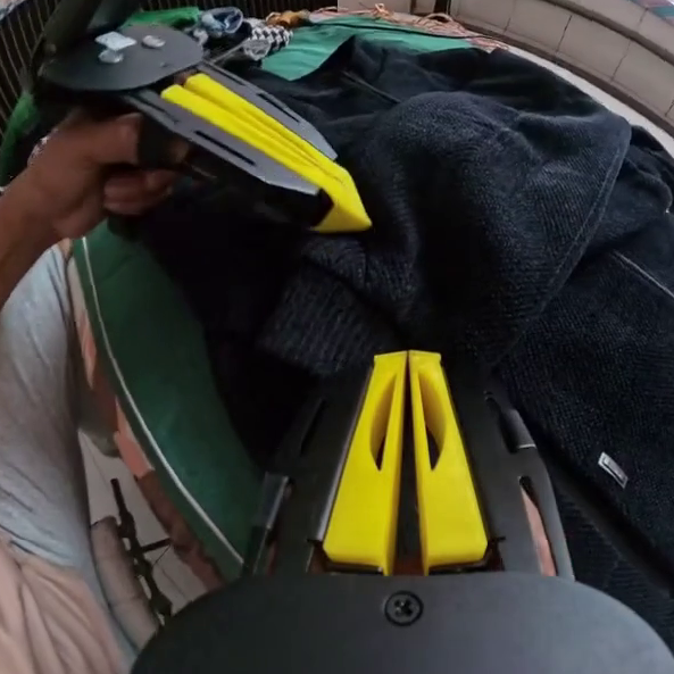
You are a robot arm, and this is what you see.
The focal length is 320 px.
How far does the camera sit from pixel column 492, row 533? 2.1 inches
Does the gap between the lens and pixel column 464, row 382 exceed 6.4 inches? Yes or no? No
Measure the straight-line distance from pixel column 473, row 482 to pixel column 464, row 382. 1.4 inches
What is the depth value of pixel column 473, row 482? 2.6 inches
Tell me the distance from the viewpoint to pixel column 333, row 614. 1.6 inches
